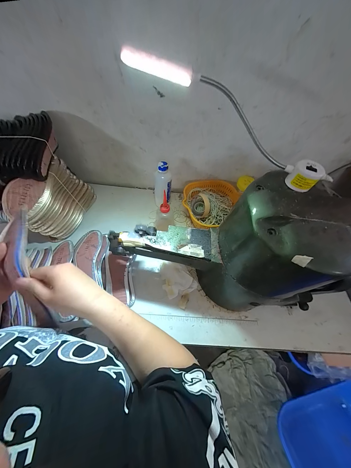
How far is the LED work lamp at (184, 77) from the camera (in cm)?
22.2
